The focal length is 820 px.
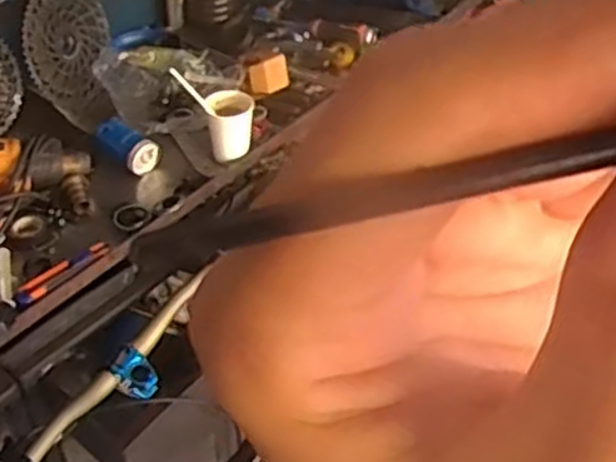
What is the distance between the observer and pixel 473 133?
9.7 cm

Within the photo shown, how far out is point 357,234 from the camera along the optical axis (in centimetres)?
10.7

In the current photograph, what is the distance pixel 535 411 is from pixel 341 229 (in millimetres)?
32

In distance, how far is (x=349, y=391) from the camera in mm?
123

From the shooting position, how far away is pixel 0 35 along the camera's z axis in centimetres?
122.9

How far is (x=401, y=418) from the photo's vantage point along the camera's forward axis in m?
0.12

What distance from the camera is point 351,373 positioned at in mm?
123

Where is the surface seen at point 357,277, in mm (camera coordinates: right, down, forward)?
(6, 6, 113)

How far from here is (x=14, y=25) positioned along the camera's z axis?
1.24m

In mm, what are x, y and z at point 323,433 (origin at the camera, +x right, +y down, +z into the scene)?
(2, 30, 125)

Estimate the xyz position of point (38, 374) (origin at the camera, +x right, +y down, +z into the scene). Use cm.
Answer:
(-36.8, 19.9, 109.3)

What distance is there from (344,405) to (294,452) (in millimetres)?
11

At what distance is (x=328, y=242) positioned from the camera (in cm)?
10.8

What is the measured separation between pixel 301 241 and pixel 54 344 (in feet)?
3.48

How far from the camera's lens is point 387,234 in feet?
0.35
